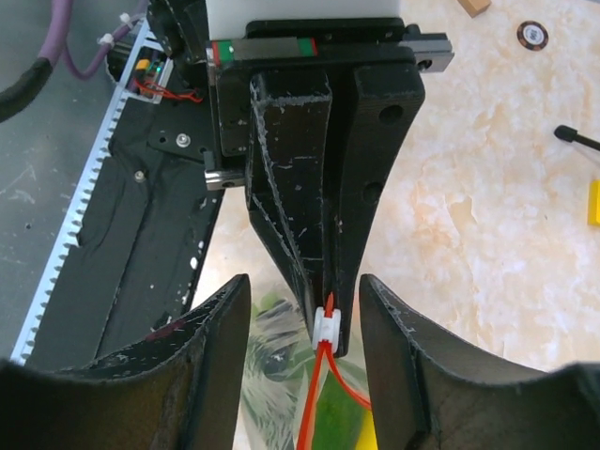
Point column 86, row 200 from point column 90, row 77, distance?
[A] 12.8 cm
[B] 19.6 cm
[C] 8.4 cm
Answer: A
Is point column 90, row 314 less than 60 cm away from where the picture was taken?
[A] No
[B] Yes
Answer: B
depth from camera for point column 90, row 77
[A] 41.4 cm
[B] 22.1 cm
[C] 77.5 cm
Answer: A
